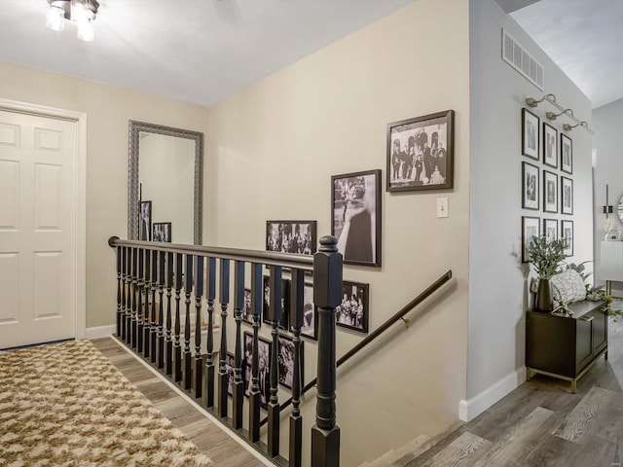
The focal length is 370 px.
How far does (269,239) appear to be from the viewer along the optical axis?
3570 millimetres

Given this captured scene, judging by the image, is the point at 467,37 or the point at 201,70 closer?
the point at 467,37

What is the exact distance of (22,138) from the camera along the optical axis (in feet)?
10.8

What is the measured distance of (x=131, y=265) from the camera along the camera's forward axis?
3.06m

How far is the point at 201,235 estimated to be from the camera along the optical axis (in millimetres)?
4426

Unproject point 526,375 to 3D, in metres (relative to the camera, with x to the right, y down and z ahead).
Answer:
(1.57, 1.04, 2.71)

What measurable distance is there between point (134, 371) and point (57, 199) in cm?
193

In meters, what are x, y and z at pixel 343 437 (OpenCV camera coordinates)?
(0.24, 1.53, 2.77)

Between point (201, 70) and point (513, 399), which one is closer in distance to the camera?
point (513, 399)

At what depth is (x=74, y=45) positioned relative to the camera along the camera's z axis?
2.96 meters

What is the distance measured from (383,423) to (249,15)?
9.65 feet

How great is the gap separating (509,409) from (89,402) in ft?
8.08

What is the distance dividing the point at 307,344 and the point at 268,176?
5.35 ft

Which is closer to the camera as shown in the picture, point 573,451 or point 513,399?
point 573,451

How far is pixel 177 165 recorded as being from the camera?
4.21 meters

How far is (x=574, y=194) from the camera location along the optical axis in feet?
12.4

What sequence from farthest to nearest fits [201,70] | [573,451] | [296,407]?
1. [201,70]
2. [573,451]
3. [296,407]

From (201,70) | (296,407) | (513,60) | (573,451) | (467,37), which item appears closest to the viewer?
(296,407)

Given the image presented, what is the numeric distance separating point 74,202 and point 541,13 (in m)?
4.25

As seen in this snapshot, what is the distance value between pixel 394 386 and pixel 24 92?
389cm

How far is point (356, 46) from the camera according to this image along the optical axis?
9.07 ft

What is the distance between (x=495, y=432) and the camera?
199cm

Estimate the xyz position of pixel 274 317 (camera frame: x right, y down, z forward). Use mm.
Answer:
(-153, 344, 1516)
